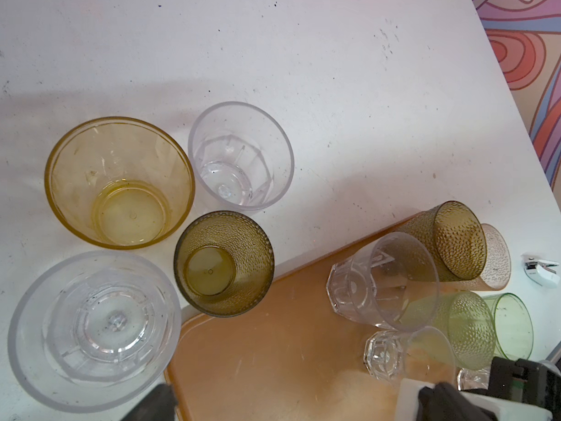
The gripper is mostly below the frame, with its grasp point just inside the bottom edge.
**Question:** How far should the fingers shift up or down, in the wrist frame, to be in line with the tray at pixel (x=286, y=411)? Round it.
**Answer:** 19 centimetres down.

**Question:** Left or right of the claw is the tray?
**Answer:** Left.

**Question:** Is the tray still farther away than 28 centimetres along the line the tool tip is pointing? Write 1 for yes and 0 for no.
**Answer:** 0

